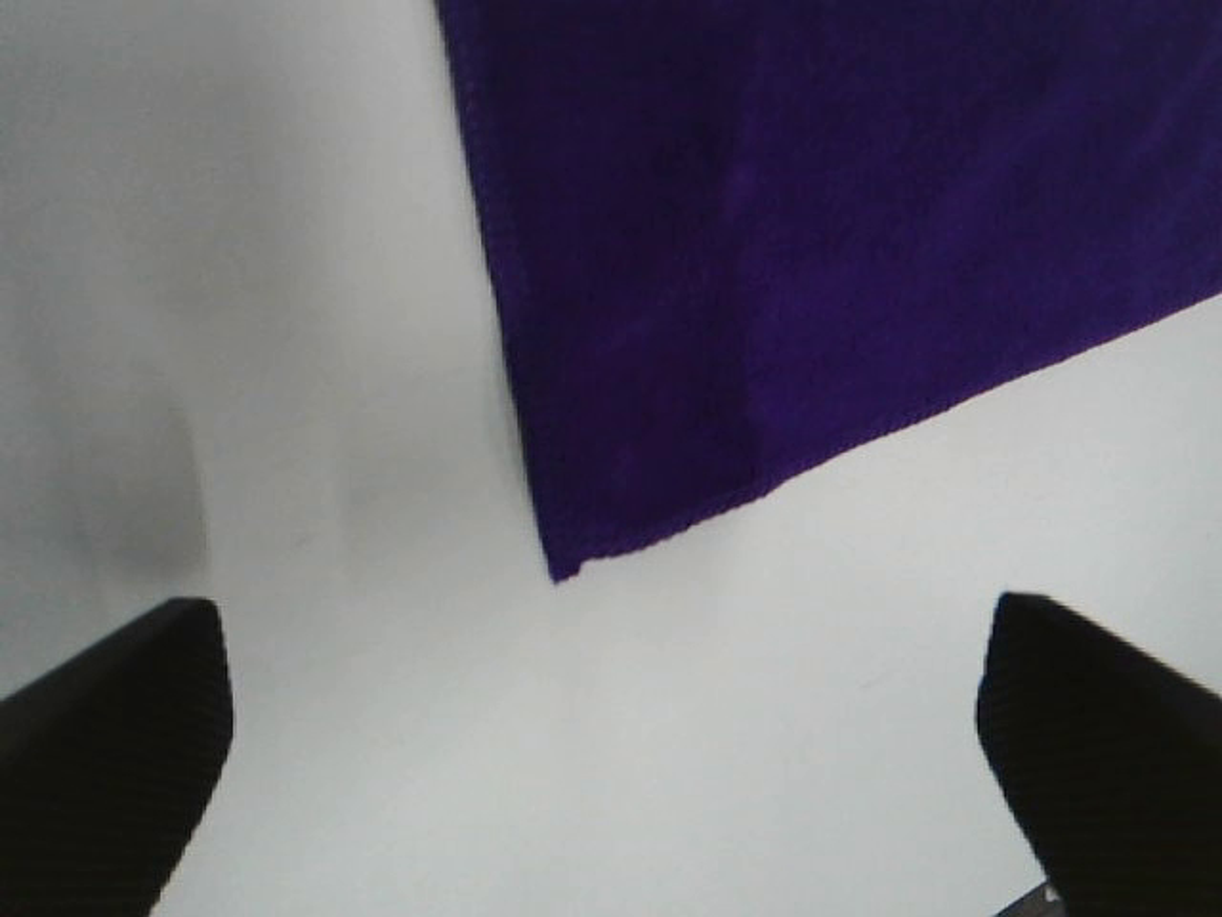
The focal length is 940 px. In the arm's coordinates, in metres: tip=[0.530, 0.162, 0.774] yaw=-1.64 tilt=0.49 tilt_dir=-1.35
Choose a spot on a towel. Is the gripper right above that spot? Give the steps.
Towel: pixel (783, 228)
Going straight down, the gripper lands at: (483, 549)
Gap right in the picture ≈ 0.062 m
Gap up in the picture ≈ 0.053 m
Picture right, in the arm's axes = (cos(yaw), sin(yaw)) = (cos(-1.64), sin(-1.64)) = (-0.069, -0.998)
Picture up, in the arm's axes = (-sin(yaw), cos(yaw)) = (0.998, -0.069)
Move = gap right × picture right + gap up × picture up = 0.062 × (-0.069, -0.998) + 0.053 × (0.998, -0.069) = (0.049, -0.066) m
New position = tip + move = (0.530, 0.162) + (0.049, -0.066) = (0.579, 0.096) m
Distance to move = √(0.049² + (-0.066)²) = 0.082 m
Lined up (within 0.02 m)? 0.082 ≥ 0.02, so no
